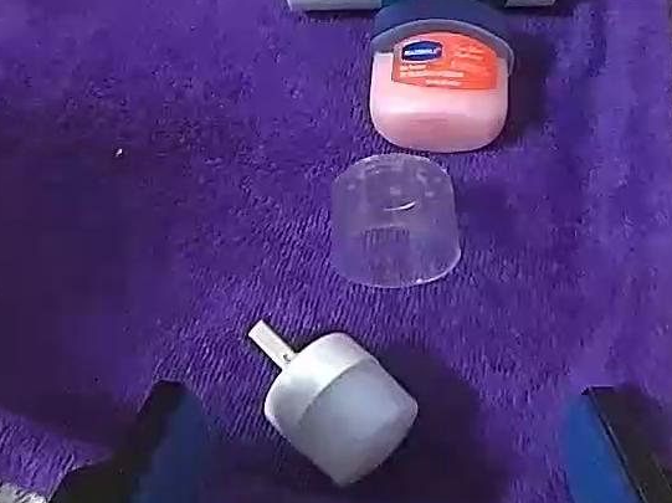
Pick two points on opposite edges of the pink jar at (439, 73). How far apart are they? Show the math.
Actual size ~ 3.3 cm
Endpoints: (371, 71), (509, 77)
Size in pixels = sqrt((509 - 371)**2 + (77 - 71)**2) = 138 px
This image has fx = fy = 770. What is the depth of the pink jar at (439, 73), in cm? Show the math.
Depth = focal length * actual size / size in pixels = 770 * 3.3 / 138 = 18.4 cm
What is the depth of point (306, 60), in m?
0.210
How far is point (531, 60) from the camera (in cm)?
20.4
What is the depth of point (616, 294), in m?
0.141
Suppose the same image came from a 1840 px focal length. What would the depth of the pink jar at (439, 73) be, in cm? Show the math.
Depth = focal length * actual size / size in pixels = 1840 * 3.3 / 138 = 44.0 cm
